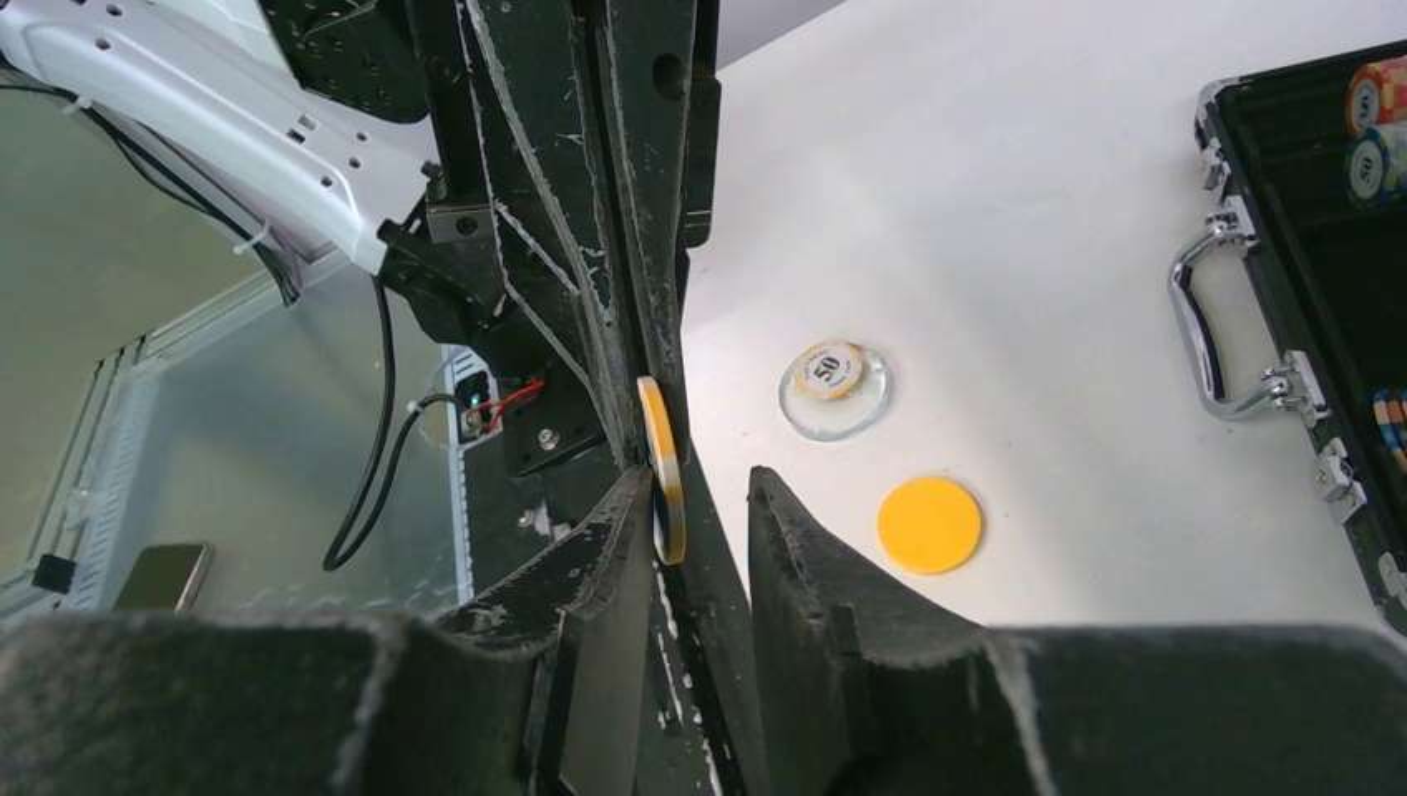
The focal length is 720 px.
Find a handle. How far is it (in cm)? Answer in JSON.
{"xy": [1228, 228], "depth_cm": 34.5}
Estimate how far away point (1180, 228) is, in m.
0.39
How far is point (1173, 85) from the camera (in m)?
0.45
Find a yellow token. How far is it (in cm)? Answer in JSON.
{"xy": [929, 518], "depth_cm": 35.6}
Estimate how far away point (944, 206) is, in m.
0.47
